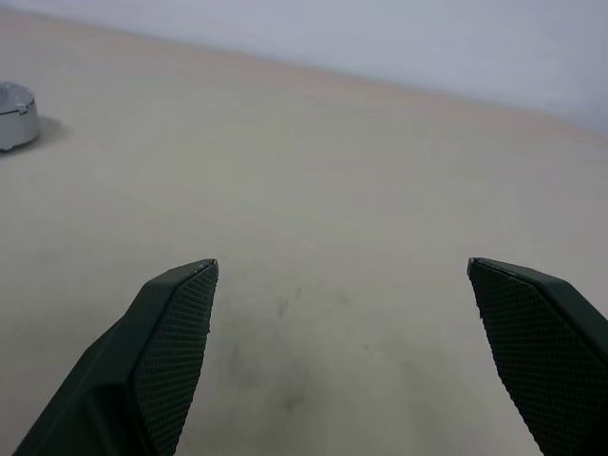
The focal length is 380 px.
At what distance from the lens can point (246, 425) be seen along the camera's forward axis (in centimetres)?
13.3

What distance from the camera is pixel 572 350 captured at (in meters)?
0.066

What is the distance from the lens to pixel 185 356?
0.080 m

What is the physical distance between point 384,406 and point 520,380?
71 mm

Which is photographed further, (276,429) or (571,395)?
(276,429)

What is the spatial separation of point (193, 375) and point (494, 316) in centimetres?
7.3

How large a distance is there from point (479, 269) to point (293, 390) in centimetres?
8.9

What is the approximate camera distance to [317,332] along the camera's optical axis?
0.173 metres

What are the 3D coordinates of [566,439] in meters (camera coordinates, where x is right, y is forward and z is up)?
(0.047, 0.066, -0.037)

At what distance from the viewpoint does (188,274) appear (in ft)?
0.282

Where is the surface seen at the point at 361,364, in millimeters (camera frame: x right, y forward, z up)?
(26, 159, -58)

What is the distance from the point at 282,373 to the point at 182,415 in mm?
82

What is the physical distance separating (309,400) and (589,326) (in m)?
0.106

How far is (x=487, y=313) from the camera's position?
9.5cm

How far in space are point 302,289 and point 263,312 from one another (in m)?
0.025

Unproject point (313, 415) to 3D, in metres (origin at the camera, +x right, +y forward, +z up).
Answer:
(0.005, 0.140, -0.070)

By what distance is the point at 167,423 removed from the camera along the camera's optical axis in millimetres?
69

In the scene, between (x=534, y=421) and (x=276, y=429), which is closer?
(x=534, y=421)

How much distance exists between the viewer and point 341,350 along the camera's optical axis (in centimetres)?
16.5

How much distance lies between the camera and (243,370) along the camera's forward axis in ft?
0.503
